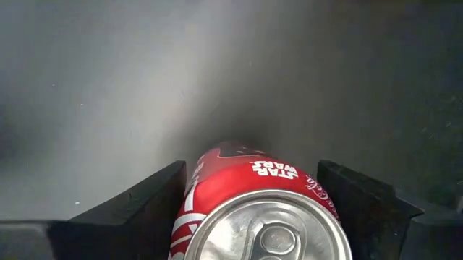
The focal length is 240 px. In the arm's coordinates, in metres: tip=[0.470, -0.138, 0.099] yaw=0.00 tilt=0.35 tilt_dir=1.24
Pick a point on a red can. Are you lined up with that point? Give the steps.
Red can: at (253, 210)
Spot straight below the gripper: (255, 172)
Gap right in the image ≈ -0.008 m
Gap up in the image ≈ -0.004 m
Image right, in the arm's axes = (cos(yaw), sin(yaw)) = (cos(0.00), sin(0.00)) = (1.000, 0.000)
Image up, in the arm's axes = (-sin(yaw), cos(yaw)) = (0.000, 1.000)
Move = gap right × image right + gap up × image up = -0.008 × (1.000, 0.000) + (-0.004) × (0.000, 1.000) = (-0.008, -0.004) m
New position = tip + move = (0.470, -0.138) + (-0.008, -0.004) = (0.462, -0.142) m
Distance to move = √((-0.008)² + (-0.004)²) = 0.009 m
Lined up (within 0.02 m)? 0.009 < 0.02, so yes
